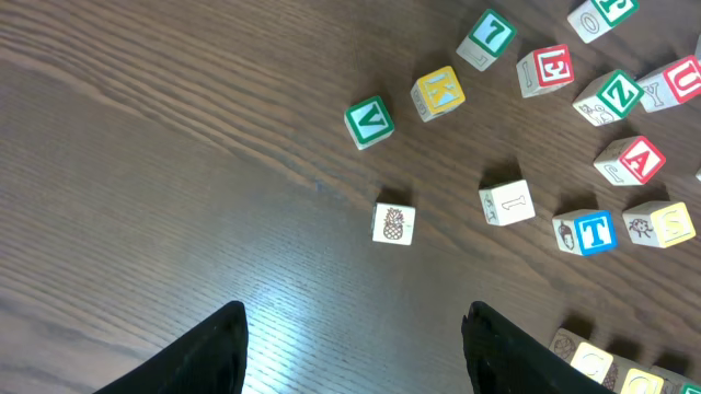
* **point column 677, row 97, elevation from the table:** 0.029 m
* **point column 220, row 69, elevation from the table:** 0.000 m
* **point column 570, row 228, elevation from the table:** 0.025 m
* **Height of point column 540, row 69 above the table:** 0.030 m
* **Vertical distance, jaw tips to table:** 0.210 m
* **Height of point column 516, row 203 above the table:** 0.030 m
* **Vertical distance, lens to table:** 0.305 m
